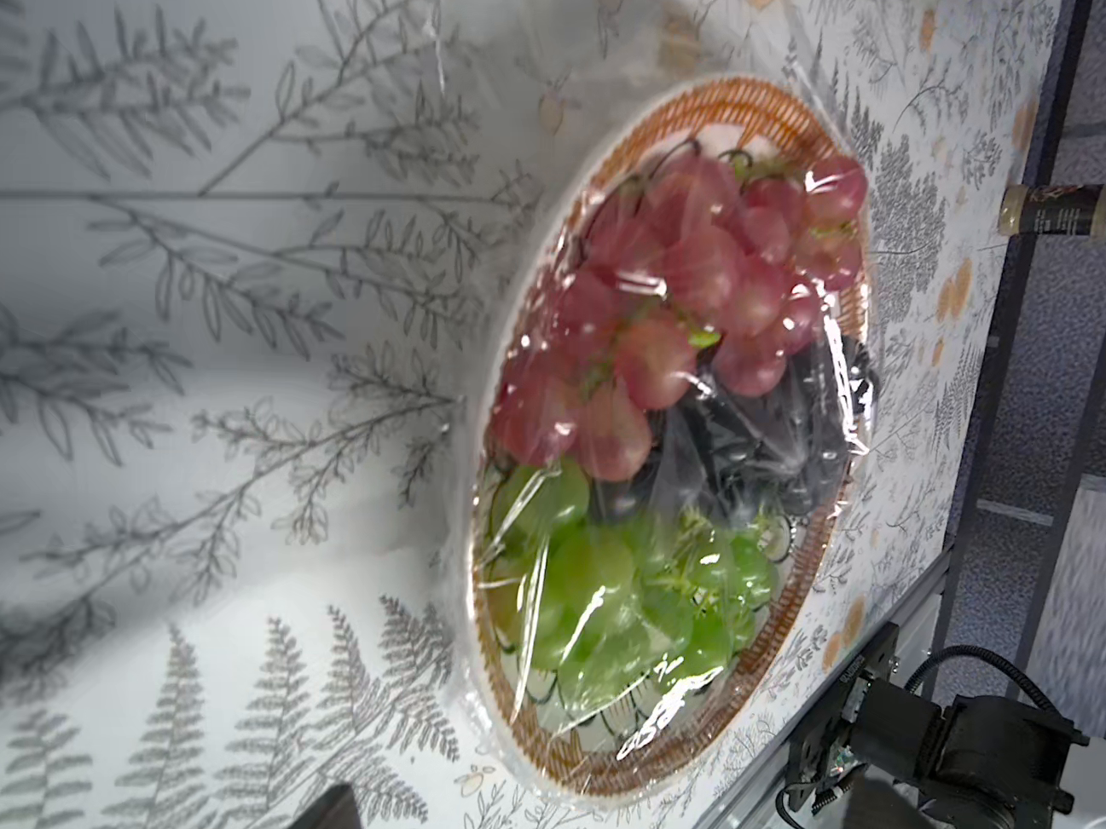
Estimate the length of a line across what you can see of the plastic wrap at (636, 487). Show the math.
Real span ≈ 17.5 cm
Endpoints: (516, 772), (801, 99)
Span in pixels = √((801 - 516)² + (772 - 99)²) = 731 px
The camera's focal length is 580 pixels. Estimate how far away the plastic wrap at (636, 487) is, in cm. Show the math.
Depth = focal length · real span / span in pixels = 580 · 17.5 / 731 = 13.9 cm
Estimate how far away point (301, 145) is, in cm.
10.9
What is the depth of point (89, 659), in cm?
10.4
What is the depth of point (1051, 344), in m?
0.58
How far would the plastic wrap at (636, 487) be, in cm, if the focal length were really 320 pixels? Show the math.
Depth = focal length · real span / span in pixels = 320 · 17.5 / 731 = 7.7 cm
